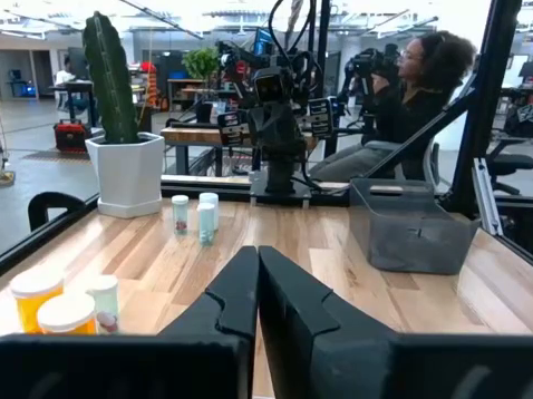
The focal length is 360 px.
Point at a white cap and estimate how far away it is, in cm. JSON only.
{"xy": [65, 313], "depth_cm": 29.7}
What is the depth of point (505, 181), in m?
3.656
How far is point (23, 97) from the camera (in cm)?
494.7
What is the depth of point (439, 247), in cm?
48.1
